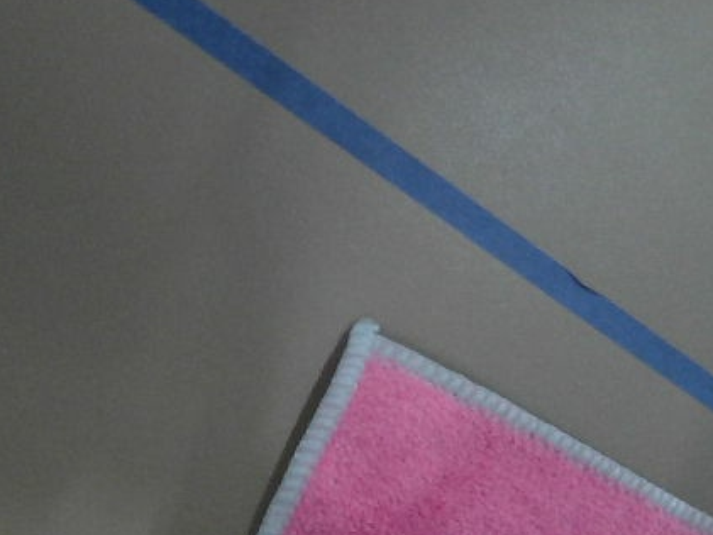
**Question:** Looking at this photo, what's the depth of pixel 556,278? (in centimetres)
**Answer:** 23.6 centimetres

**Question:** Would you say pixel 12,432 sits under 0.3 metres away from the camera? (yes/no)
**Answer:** Yes

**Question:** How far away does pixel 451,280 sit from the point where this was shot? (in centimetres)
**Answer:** 22.2 centimetres

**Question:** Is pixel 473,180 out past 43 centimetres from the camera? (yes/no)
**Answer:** No

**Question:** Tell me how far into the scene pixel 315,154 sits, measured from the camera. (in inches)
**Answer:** 8.2 inches

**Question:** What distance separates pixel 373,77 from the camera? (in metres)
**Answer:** 0.216 metres

